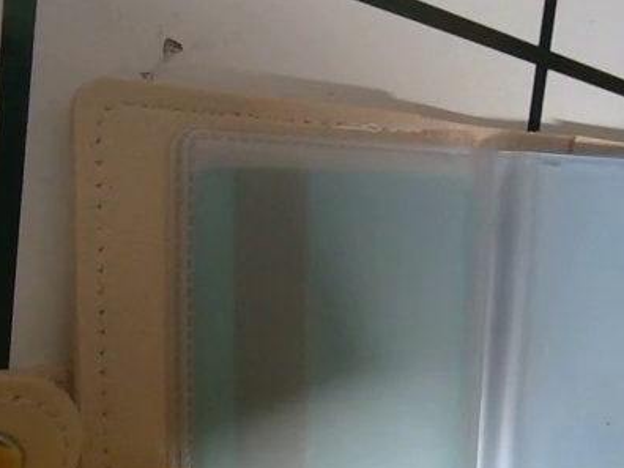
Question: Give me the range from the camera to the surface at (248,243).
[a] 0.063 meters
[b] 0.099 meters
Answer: [b]

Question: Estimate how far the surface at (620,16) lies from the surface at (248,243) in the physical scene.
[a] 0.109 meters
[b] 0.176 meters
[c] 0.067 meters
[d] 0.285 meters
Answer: [a]

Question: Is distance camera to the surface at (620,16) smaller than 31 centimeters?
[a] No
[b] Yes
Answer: [b]

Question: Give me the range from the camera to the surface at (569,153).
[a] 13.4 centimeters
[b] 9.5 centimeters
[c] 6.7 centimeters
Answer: [a]

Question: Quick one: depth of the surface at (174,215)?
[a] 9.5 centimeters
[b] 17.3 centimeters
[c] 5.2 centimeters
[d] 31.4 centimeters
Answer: [a]

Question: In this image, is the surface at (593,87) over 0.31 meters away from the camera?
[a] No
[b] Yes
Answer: [a]

